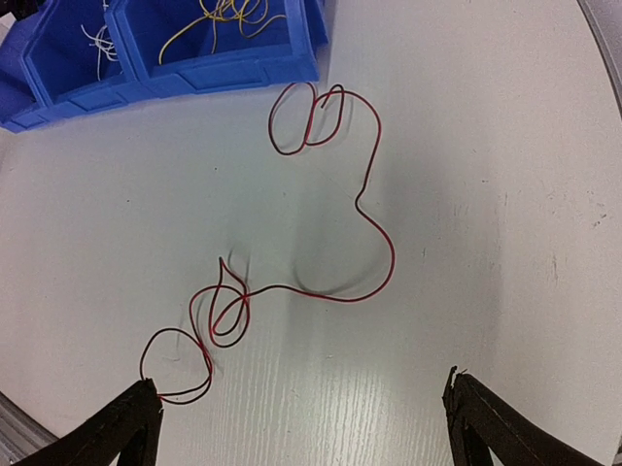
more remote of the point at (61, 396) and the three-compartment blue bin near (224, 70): The point at (61, 396)
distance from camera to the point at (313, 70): 22 centimeters
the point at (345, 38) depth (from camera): 27 centimeters
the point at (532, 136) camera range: 21 centimeters
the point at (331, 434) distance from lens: 21 centimeters
